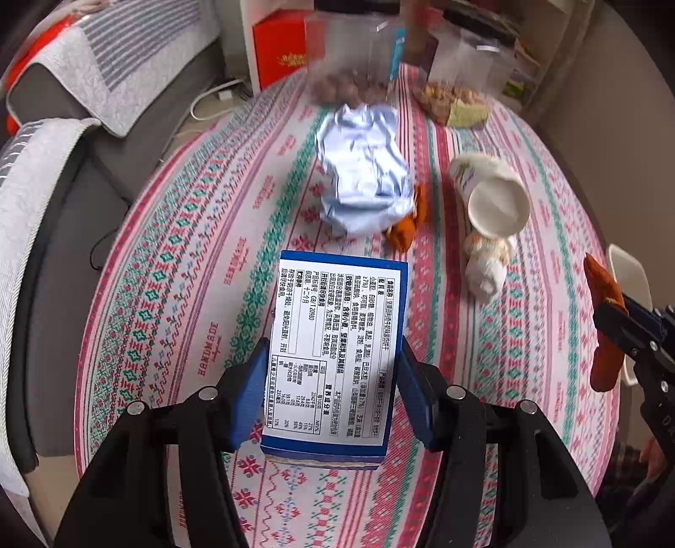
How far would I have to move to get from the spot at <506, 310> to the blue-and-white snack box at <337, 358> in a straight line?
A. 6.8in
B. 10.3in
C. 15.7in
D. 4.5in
A.
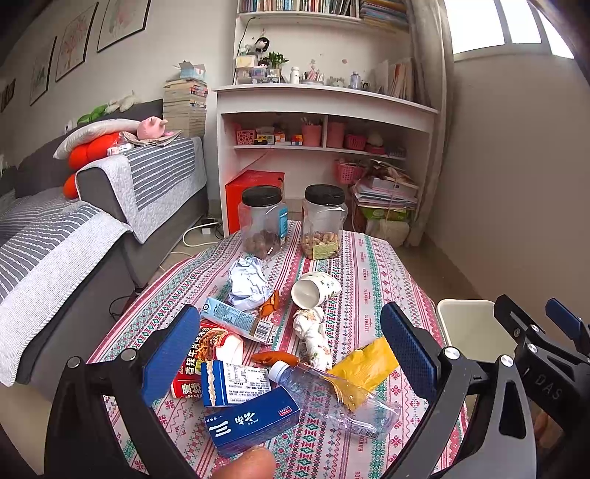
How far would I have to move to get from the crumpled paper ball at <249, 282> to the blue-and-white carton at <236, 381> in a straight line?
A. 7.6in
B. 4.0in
A.
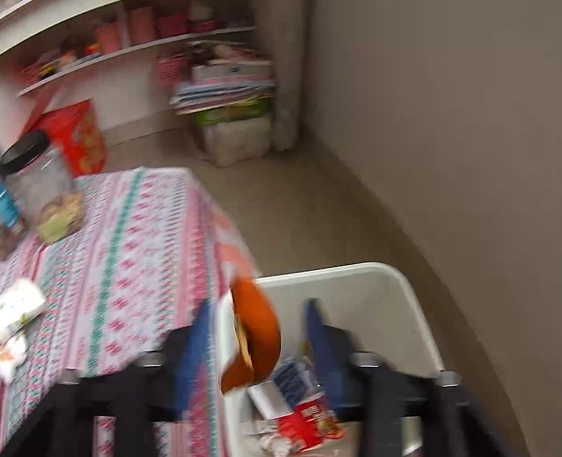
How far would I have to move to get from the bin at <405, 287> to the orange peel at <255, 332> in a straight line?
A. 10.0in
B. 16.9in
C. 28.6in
A.
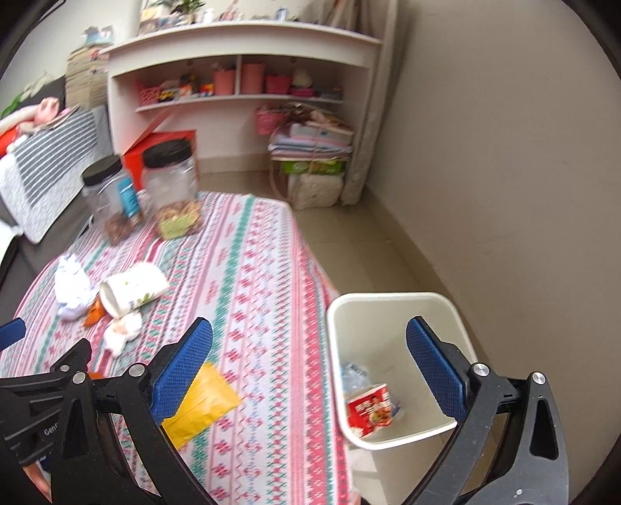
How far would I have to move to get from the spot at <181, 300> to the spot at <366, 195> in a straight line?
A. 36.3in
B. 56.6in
A.
